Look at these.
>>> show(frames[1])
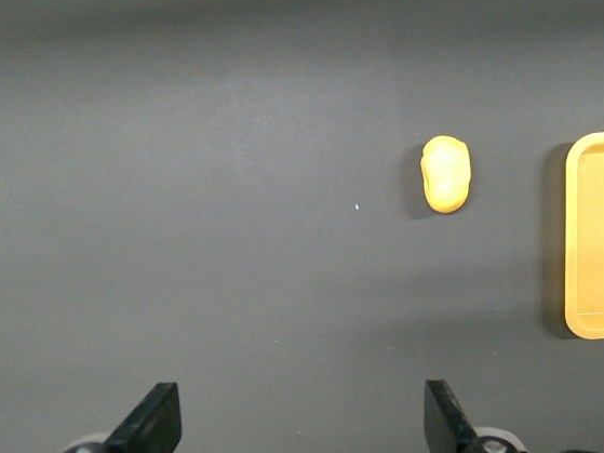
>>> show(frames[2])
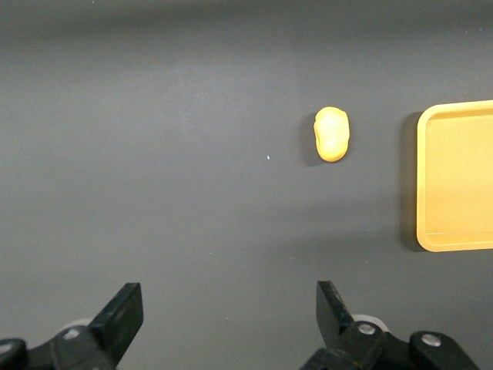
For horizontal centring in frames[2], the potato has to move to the left.
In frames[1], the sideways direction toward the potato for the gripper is right.
